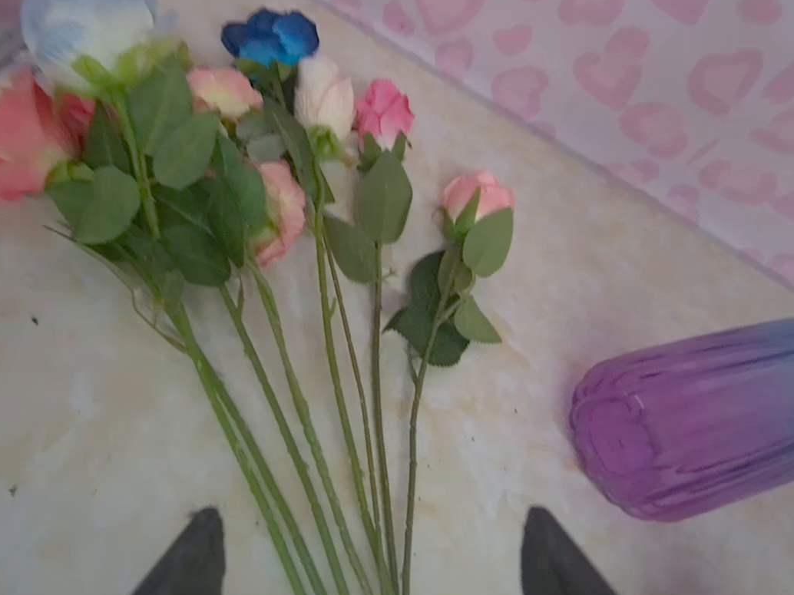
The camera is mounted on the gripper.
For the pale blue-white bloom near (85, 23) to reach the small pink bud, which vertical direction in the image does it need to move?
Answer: down
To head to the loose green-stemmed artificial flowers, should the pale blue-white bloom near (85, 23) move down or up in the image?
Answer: down
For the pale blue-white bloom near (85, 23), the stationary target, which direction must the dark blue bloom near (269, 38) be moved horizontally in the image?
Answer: left
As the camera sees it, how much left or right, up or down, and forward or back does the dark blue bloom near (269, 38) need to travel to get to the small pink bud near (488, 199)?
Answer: 172 mm right; 116 mm down; 14 mm forward
